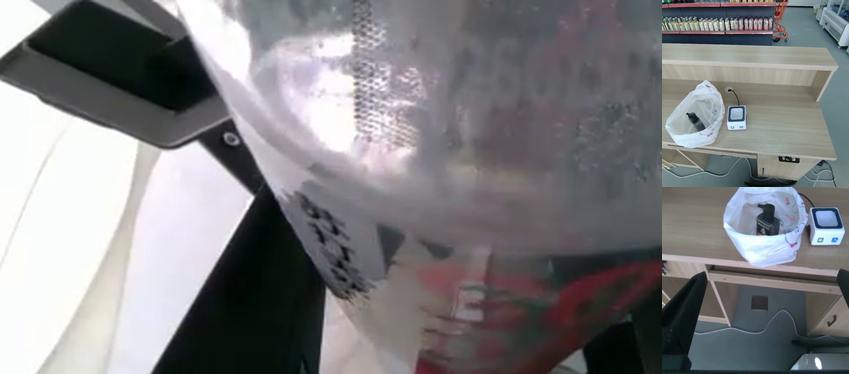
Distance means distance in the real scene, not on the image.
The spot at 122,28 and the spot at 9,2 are 1.42 metres apart.
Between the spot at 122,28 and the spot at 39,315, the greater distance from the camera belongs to the spot at 39,315.
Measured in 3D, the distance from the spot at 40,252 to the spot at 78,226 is 0.11 metres.
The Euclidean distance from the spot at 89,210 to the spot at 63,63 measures 1.41 metres.
